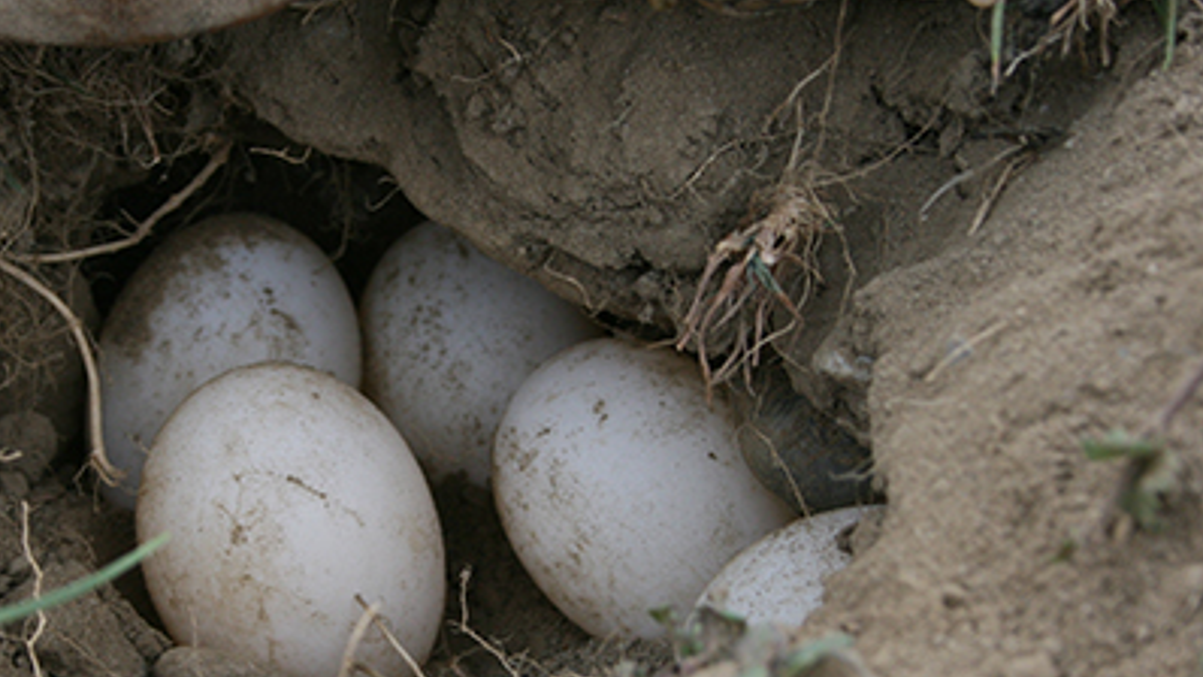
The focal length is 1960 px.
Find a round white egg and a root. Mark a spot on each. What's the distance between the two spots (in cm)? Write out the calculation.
Round white egg: pixel (291, 530), depth ≈ 19.5 cm
Root: pixel (757, 285), depth ≈ 19.0 cm
Gap across the image ≈ 5.1 cm
Depth gap = 19.5 - 19.0 = 0.5 cm
Straight-line distance = √(gap across the image² + depth gap²) = √(5.1² + 0.5²) = 5.1 cm
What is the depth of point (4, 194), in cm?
20.8
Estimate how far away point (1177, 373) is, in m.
0.152
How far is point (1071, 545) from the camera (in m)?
0.148
